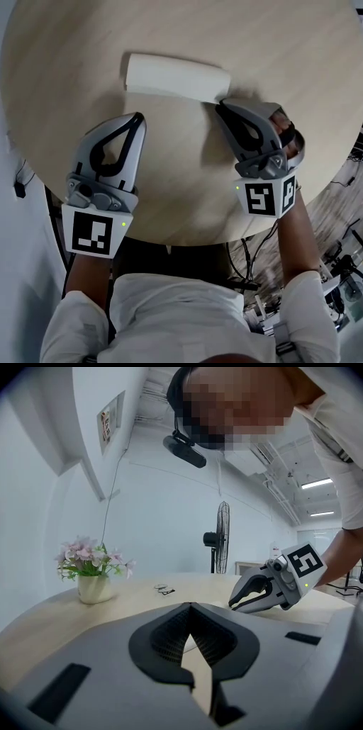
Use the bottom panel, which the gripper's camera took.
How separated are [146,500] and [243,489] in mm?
2267

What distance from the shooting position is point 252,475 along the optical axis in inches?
87.23

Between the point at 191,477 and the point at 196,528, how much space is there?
0.89 metres

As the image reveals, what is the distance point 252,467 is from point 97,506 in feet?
9.63

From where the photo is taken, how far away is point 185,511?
1.55m

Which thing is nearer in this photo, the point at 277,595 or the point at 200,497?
the point at 277,595

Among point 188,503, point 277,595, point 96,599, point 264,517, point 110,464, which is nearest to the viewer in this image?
point 277,595

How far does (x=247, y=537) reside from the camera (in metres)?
2.12

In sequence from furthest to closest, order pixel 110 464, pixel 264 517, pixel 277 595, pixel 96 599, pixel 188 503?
1. pixel 264 517
2. pixel 188 503
3. pixel 110 464
4. pixel 96 599
5. pixel 277 595

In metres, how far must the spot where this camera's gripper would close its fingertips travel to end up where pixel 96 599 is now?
0.29

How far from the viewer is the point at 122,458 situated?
1157 millimetres

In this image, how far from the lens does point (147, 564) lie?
132.5 centimetres

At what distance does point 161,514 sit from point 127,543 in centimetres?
57.4

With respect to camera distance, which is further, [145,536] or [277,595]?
[145,536]

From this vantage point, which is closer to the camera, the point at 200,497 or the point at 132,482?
the point at 132,482

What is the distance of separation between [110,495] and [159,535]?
803 mm

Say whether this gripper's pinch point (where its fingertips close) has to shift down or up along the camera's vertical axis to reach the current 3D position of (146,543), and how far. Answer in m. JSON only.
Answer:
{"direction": "up", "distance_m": 0.112}

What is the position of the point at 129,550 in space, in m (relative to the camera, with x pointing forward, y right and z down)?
(1.231, -0.631, 0.030)

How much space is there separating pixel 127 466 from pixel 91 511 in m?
0.85

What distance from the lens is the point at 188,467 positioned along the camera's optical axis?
1591 millimetres

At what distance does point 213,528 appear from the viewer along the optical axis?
1748 mm

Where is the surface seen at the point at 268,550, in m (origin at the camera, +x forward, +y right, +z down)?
(2.502, 2.462, 0.071)

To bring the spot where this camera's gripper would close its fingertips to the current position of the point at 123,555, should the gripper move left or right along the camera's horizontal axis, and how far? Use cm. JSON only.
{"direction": "left", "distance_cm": 70.4}

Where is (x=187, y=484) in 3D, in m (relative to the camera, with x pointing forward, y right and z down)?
(1.575, 0.089, -1.042)

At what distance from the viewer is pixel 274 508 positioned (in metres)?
2.75

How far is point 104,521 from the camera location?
3.581 feet

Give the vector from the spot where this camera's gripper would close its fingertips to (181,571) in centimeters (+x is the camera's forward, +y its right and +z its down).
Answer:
(139.7, -2.1, 27.8)
